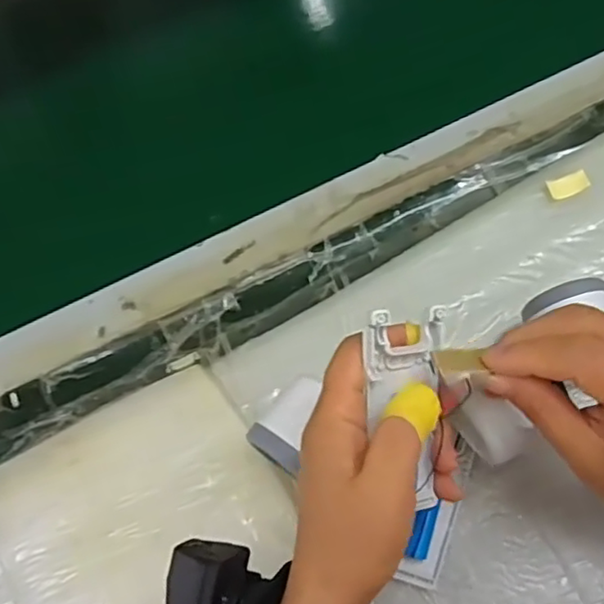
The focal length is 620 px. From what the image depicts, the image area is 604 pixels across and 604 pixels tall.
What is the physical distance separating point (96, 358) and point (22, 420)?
0.061 meters

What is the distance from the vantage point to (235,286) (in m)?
0.469

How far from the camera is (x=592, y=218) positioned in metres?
0.426

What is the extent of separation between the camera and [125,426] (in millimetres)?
435

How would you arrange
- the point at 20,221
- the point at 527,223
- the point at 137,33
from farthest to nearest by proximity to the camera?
1. the point at 137,33
2. the point at 20,221
3. the point at 527,223

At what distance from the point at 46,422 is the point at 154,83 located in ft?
2.053

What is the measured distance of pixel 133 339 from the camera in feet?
1.547

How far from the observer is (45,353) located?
1.573 feet

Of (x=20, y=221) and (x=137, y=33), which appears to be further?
(x=137, y=33)

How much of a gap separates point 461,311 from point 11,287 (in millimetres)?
518

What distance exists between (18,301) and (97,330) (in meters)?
0.295

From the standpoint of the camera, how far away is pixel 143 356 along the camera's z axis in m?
0.465

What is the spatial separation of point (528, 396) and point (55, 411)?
1.096ft

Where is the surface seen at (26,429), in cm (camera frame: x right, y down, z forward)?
(-17.8, 8.9, 45.8)

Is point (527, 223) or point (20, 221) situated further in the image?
point (20, 221)

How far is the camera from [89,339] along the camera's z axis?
1.565 feet

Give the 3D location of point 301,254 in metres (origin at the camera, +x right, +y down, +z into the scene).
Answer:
(0.004, -0.033, 0.470)

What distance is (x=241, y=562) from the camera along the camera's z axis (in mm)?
290

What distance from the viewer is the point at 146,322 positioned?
0.475 metres

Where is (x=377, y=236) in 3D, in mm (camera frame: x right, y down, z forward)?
(59, -47, 460)

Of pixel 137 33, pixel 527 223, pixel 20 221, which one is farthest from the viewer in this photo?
pixel 137 33

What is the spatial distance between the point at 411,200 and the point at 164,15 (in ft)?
1.923
